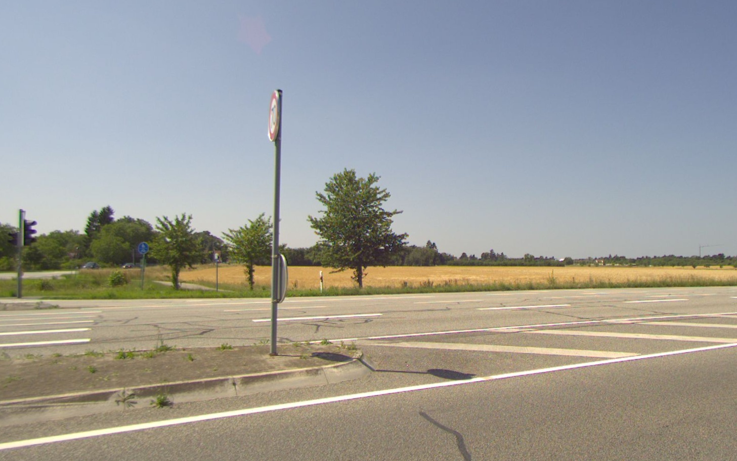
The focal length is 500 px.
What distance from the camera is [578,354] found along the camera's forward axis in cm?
684

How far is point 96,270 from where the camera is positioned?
2303 inches

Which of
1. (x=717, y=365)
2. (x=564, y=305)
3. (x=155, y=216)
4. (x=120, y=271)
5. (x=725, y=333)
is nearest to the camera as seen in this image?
(x=717, y=365)

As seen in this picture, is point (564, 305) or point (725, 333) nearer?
point (725, 333)

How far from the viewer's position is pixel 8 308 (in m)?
13.7

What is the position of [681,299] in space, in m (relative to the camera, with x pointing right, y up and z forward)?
(10.02, -2.11, 15.15)

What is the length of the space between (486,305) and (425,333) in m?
4.88

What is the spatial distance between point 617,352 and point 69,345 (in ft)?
26.5

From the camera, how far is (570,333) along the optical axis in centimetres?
850

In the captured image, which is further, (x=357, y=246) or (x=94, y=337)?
(x=357, y=246)

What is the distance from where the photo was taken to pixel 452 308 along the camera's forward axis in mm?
12360

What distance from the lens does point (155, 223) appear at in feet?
129

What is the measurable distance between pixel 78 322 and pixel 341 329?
5083 millimetres

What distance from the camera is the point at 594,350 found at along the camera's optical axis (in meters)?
7.22

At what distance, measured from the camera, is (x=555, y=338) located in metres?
8.16

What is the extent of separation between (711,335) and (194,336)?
909 cm

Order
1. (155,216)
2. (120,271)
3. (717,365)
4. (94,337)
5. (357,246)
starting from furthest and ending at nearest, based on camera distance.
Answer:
(120,271) > (155,216) > (357,246) > (94,337) > (717,365)

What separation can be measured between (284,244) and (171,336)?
26.5m

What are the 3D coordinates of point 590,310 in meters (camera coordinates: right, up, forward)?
(5.55, -1.91, 12.01)

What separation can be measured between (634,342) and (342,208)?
2422 cm

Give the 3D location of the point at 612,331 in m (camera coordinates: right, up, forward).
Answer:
(4.56, -1.80, 8.91)

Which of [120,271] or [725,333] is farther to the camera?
[120,271]

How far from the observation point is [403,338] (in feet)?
26.6
